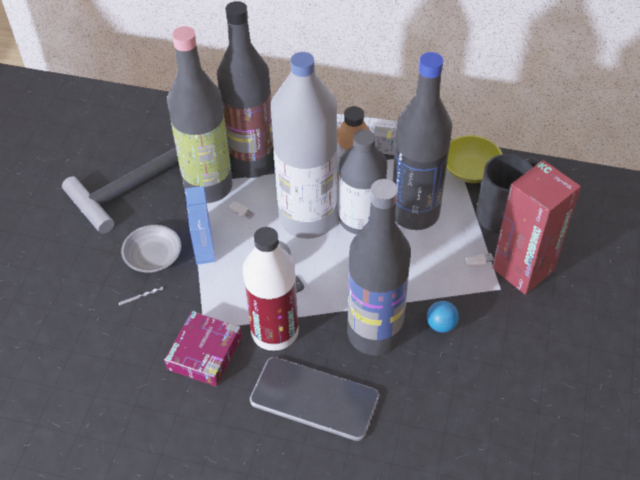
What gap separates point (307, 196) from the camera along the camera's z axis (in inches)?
51.58

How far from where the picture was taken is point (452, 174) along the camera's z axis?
56.34 inches

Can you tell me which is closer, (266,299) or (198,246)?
(266,299)

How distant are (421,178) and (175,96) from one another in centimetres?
36.0

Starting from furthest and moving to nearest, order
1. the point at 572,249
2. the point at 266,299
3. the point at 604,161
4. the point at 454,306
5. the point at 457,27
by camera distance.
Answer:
the point at 604,161
the point at 457,27
the point at 572,249
the point at 454,306
the point at 266,299

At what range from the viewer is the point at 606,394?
1.223 meters

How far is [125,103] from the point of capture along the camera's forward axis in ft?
5.149

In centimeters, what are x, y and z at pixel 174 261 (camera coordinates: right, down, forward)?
(-21.4, 3.2, 136.5)

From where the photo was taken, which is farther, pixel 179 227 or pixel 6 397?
pixel 179 227

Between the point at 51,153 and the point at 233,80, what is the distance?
1.230 feet

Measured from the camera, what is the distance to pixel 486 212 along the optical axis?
4.495 feet

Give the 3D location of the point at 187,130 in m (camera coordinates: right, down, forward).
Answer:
(-0.186, -0.154, 1.308)

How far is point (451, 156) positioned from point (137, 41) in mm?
788

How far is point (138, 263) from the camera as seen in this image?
1.358 metres

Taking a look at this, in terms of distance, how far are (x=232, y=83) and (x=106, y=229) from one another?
0.970ft

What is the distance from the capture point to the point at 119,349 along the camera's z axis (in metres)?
1.274

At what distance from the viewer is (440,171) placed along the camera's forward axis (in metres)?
1.305
